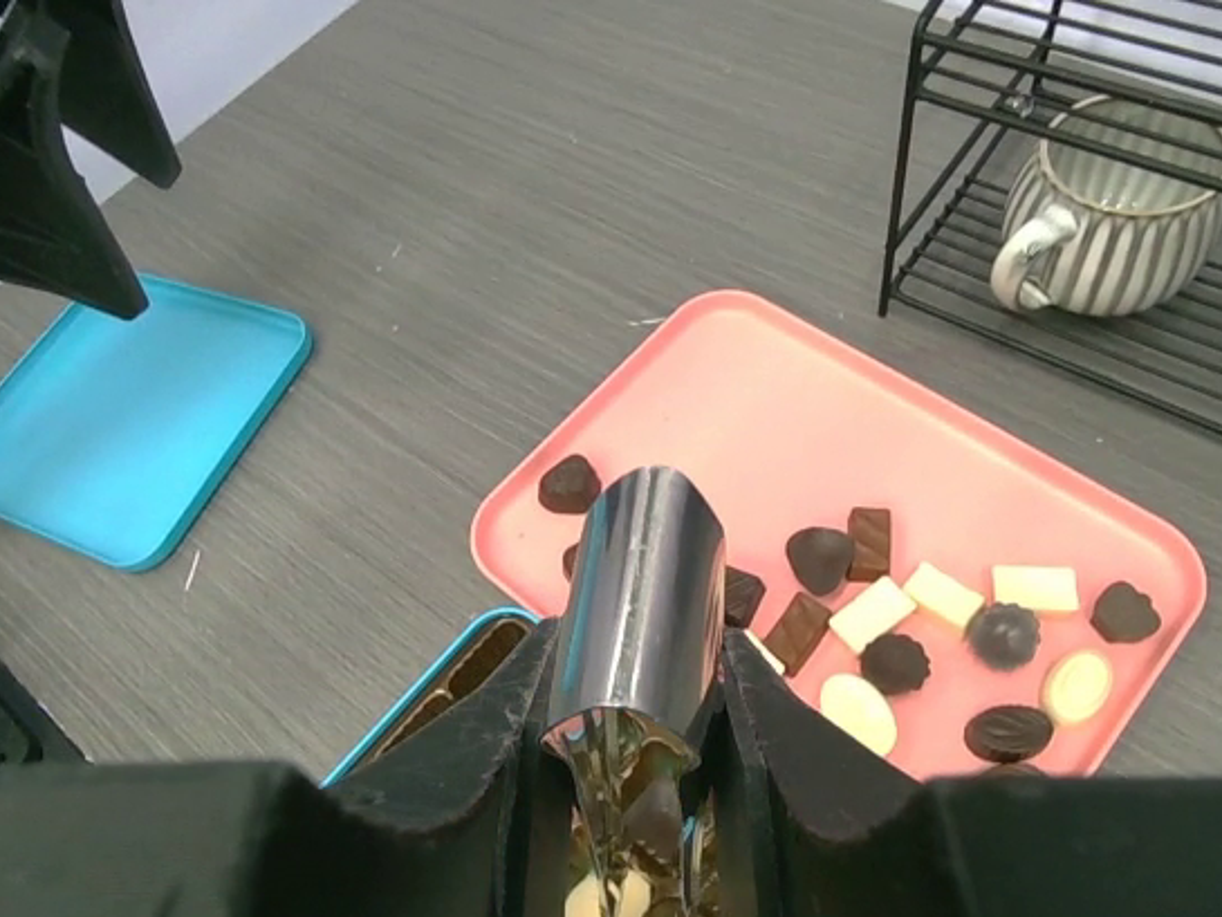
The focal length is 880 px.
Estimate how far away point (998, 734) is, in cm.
37.1
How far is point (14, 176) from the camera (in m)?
0.30
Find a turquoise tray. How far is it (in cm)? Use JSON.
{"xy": [117, 424], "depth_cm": 53.7}
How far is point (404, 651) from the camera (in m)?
0.44
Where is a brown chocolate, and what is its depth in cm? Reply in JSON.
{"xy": [871, 525], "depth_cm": 42.1}
